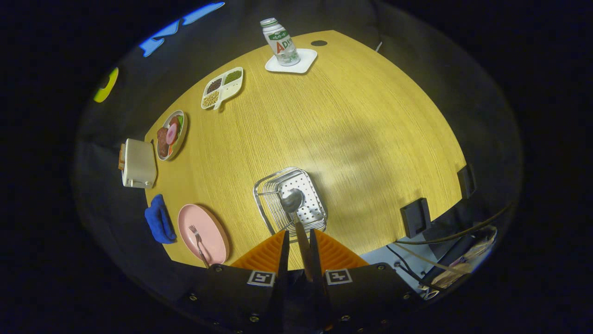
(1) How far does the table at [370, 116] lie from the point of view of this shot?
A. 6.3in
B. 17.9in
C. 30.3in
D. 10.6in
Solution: D.
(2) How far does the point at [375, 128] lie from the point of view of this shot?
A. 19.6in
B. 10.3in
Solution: B.
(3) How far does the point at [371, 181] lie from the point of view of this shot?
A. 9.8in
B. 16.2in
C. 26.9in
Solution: A.
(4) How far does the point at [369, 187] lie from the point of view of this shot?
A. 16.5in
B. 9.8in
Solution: B.
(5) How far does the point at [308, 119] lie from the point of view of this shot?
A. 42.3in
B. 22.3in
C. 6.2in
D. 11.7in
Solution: D.
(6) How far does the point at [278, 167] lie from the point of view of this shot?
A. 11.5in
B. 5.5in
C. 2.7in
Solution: A.
